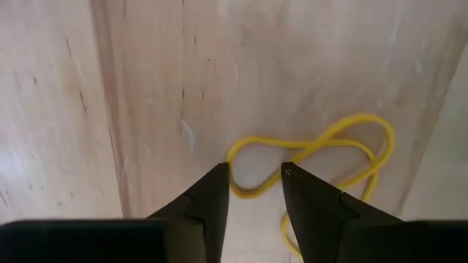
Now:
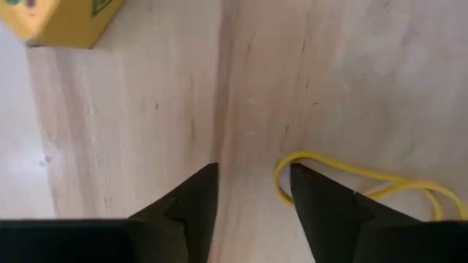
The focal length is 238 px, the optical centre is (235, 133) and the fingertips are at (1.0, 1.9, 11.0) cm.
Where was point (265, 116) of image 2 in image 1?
[158, 81]
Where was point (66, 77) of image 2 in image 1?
out of view
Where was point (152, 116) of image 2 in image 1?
[32, 93]
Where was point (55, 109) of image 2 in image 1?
out of view
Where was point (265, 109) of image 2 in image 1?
[156, 73]
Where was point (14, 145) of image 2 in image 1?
out of view
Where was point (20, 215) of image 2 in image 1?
out of view
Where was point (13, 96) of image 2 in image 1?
out of view
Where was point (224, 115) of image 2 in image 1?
[114, 84]
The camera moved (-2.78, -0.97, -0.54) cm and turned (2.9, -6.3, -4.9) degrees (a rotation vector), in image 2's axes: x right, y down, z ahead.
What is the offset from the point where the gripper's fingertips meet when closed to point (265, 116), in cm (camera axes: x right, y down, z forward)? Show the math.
Same point in image 1: (158, 81)
Lens distortion: small
With the camera's turn undone = (158, 81) rotated by (-2.9, 6.3, 4.9) degrees = (191, 90)
Shift in x = 191 - 265 = -74 px
Pixels from centre = 191 - 235 = -44 px
Depth = (focal length * move right - pixels from centre * move ahead) / shift = (238 * (-2.78) - (-44) * (-0.54)) / (-74) = (-661.64 - 23.76) / (-74) = -685.4 / (-74) = 9.3 cm
Right of the camera = (x - centre x) * depth / focal length = (265 - 235) * 9.3 / 238 = 1.2 cm
Down from the camera = (y - centre y) * depth / focal length = (116 - 133) * 9.3 / 238 = -0.7 cm
From the fingertips = (right, down, depth) - fingertips = (1.2, -0.7, 9.3) - (1.0, 1.9, 11.0) = (0.2, -2.6, -1.7) cm
If I closed now, would that point be between the fingertips? no
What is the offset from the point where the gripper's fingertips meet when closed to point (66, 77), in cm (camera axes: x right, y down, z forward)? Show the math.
Same point in image 1: out of view, so can't triangulate
Depth by eye ~ 10.0 cm
Right of the camera = (x - centre x) * depth / focal length = (66 - 235) * 10.0 / 238 = -7.1 cm
Down from the camera = (y - centre y) * depth / focal length = (77 - 133) * 10.0 / 238 = -2.4 cm
From the fingertips = (right, down, depth) - fingertips = (-7.1, -2.4, 10.0) - (1.0, 1.9, 11.0) = (-8.1, -4.3, -1.0) cm
If I closed now, would that point be between the fingertips? no
